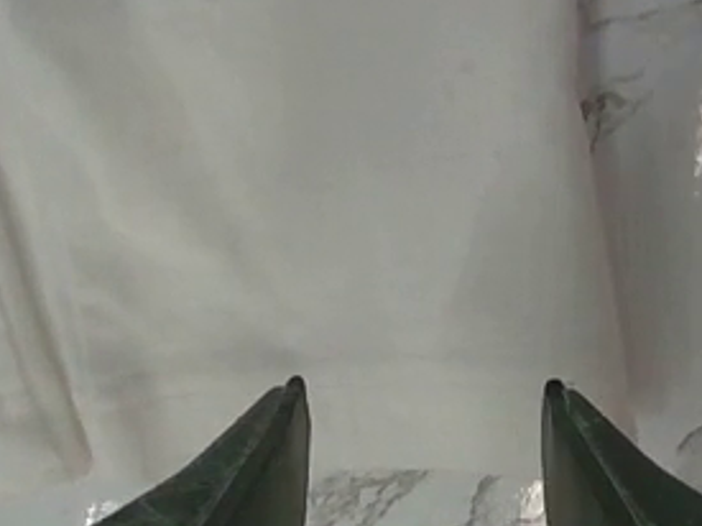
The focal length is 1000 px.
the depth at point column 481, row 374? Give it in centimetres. 21.0 cm
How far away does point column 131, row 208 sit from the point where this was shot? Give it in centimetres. 21.8 cm
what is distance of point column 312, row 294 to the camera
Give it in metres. 0.214 m
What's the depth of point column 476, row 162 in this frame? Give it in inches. 7.7 in
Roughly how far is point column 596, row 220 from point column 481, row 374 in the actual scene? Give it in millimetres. 41 mm
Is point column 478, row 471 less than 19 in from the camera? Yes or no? yes
